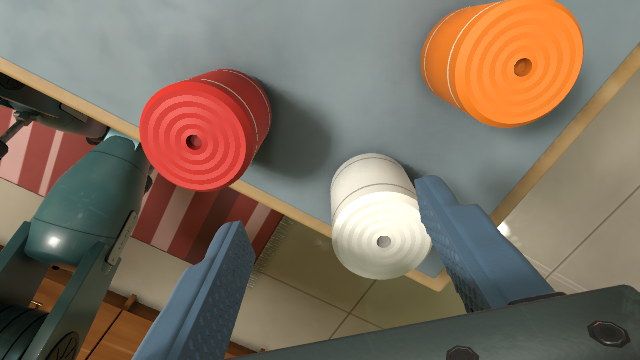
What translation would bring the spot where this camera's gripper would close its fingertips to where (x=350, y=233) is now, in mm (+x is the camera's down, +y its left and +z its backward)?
(12, -12, -40)

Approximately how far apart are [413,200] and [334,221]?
4.4 cm

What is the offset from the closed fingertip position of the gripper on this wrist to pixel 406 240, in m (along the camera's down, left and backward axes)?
(0.016, -0.043, -0.042)

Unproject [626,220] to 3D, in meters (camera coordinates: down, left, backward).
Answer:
(0.135, -1.021, -1.174)

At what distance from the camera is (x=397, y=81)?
23.0cm

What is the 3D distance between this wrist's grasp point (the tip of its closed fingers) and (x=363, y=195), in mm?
41

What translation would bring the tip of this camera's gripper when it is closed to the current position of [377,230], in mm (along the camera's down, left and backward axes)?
(10, -26, -39)

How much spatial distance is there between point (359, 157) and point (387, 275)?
8.1 centimetres

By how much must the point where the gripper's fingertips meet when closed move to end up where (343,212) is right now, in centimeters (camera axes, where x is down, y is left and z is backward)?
(0.0, -0.8, -3.8)

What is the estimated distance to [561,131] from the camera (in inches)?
9.49

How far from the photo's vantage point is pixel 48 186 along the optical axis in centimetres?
115.3

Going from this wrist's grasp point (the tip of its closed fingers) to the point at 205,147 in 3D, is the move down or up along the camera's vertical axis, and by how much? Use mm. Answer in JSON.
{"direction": "up", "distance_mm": 33}

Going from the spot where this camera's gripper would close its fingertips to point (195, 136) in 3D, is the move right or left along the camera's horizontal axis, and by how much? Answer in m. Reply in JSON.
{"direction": "left", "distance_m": 0.067}

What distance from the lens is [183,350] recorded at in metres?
0.09

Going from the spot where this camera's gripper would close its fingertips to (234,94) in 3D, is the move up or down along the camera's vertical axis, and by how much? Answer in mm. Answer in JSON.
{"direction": "up", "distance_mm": 60}

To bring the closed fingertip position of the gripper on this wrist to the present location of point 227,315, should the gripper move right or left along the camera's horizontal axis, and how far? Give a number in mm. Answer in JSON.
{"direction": "left", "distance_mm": 35}

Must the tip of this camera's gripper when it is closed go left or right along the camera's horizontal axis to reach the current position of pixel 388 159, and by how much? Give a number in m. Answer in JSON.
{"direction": "right", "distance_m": 0.042}

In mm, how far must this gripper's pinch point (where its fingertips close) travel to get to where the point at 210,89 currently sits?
83

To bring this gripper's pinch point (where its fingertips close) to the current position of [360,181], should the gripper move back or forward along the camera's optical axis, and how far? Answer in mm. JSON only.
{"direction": "forward", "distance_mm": 54}

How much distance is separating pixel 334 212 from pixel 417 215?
0.05 m
